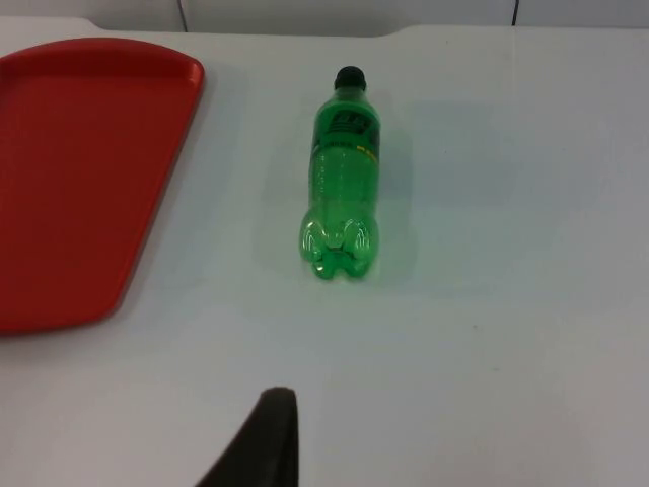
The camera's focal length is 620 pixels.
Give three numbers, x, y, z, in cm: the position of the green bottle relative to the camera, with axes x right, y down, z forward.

[1.2, -2.0, 45.5]

